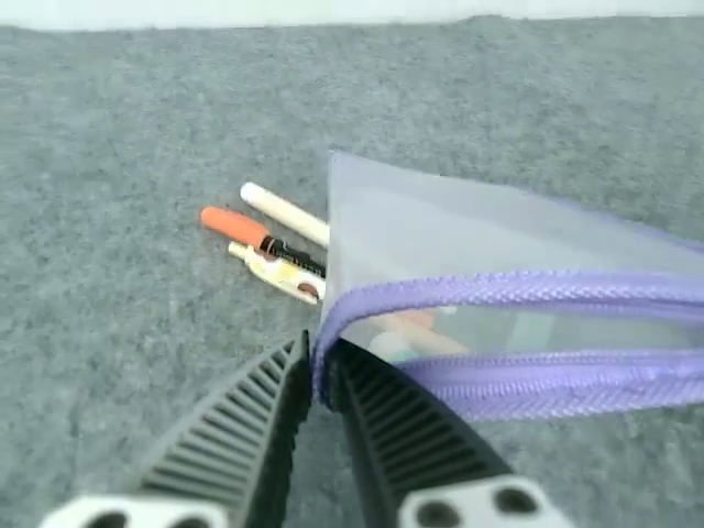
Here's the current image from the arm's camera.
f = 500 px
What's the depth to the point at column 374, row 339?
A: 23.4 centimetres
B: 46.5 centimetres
A
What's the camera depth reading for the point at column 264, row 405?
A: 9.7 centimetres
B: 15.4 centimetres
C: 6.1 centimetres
A
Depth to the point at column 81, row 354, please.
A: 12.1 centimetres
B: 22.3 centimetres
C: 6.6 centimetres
B
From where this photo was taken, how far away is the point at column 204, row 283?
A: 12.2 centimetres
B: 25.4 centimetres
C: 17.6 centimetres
B
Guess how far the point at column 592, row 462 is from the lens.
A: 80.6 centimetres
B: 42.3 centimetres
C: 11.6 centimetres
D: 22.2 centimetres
D
